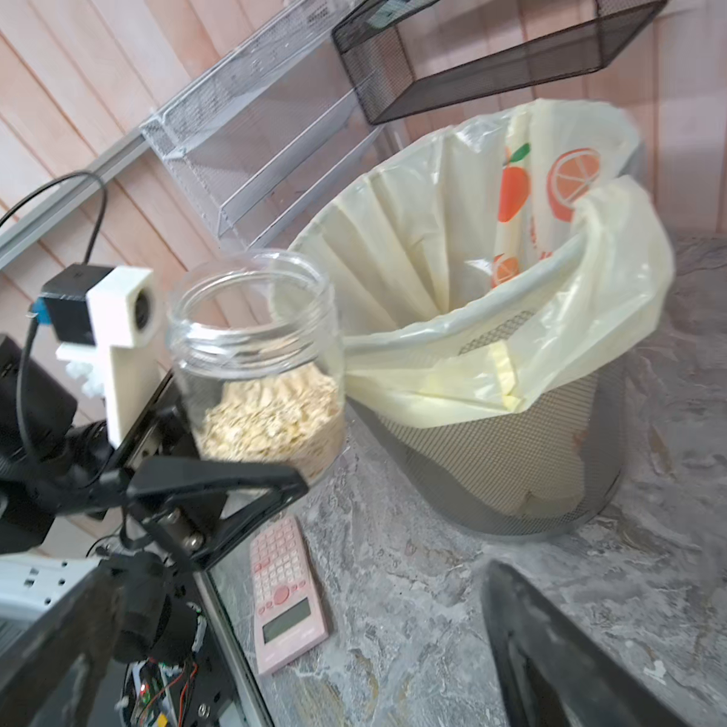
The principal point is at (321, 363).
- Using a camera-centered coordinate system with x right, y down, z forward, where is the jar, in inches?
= (-0.8, 0.1, 7.0)
